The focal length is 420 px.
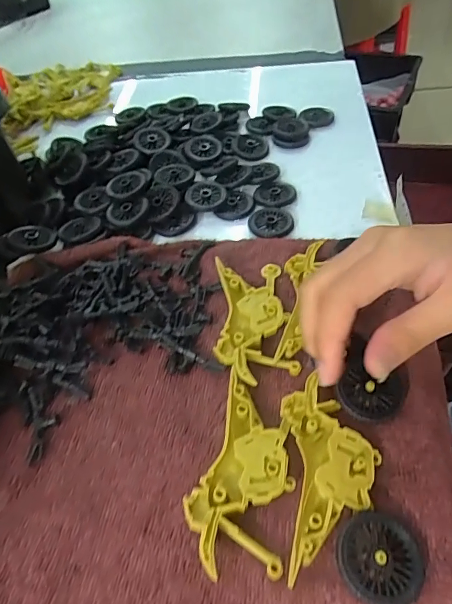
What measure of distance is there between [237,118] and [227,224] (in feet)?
0.566

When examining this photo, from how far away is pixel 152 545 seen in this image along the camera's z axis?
21.0 centimetres

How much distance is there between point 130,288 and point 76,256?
2.23 inches

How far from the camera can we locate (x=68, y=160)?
0.411 meters

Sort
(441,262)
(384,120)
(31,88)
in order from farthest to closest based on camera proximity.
(384,120), (31,88), (441,262)

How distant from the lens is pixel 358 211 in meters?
0.357

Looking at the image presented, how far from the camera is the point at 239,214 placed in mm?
365

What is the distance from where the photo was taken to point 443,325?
20.2 centimetres

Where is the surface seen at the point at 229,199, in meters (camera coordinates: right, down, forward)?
(0.003, -0.092, 0.375)

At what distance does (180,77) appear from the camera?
23.20 inches

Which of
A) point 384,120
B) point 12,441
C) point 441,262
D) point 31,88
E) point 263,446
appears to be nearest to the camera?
point 441,262

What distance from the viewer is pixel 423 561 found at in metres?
0.192

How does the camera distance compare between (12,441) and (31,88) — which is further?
(31,88)

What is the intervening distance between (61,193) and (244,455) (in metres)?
0.313

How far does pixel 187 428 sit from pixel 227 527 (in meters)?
0.060

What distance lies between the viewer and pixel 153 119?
1.624ft

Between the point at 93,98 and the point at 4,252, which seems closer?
the point at 4,252

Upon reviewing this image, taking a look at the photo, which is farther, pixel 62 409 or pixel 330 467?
pixel 62 409

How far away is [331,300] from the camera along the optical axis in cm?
20.4

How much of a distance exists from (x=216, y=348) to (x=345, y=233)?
0.155m

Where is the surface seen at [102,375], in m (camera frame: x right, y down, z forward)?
(-0.082, 0.049, 0.277)

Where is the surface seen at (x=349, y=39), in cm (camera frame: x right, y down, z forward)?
(60.2, -128.4, 204.5)

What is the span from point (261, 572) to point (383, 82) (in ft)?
5.366
